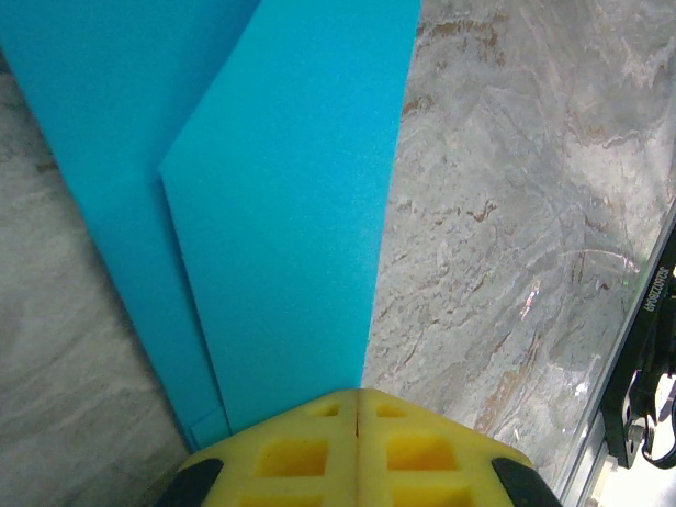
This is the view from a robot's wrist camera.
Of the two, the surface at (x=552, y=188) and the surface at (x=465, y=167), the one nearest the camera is the surface at (x=465, y=167).
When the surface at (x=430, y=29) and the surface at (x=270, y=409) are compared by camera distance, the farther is the surface at (x=430, y=29).
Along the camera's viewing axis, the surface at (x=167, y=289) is 64 millimetres out.
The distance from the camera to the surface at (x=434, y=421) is 74 millimetres.
